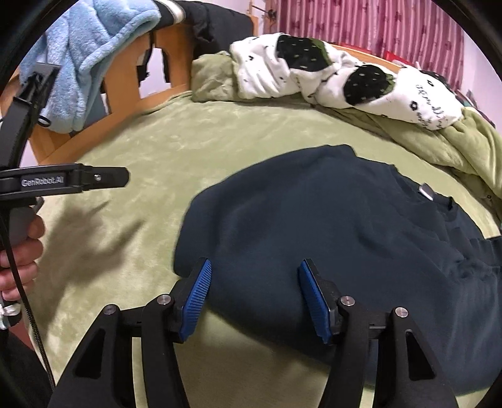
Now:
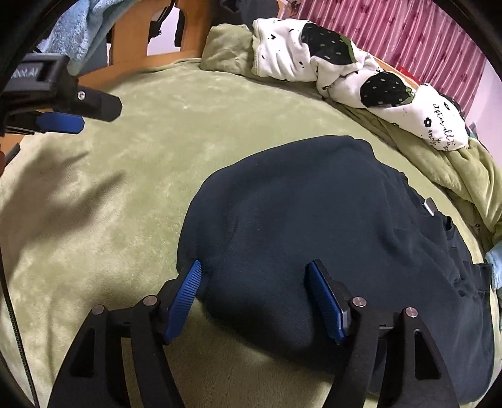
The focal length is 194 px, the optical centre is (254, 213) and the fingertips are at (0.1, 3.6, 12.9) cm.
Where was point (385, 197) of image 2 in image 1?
[366, 195]
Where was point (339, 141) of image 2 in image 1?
[317, 152]
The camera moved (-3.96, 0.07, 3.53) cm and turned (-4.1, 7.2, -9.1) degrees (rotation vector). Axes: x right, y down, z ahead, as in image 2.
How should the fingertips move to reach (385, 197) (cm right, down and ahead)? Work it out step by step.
In image 1: (366, 195)
Lens distortion: too large to triangulate
Estimated depth ≈ 16.4 cm
Right of the camera ≈ 13.2 cm
Down from the camera ≈ -1.7 cm
From the fingertips = (right, down, depth) - fingertips = (13.2, -1.7, 16.4) - (0.1, 3.6, 12.9) = (13.1, -5.3, 3.5) cm
Would closing now pinch that exact spot? no
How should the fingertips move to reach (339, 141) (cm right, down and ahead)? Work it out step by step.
In image 1: (317, 152)
Lens distortion: too large to triangulate
Estimated depth ≈ 19.4 cm
Right of the camera ≈ 9.6 cm
Down from the camera ≈ -8.2 cm
From the fingertips = (right, down, depth) - fingertips = (9.6, -8.2, 19.4) - (0.1, 3.6, 12.9) = (9.5, -11.8, 6.5) cm
Would closing now pinch that exact spot? no
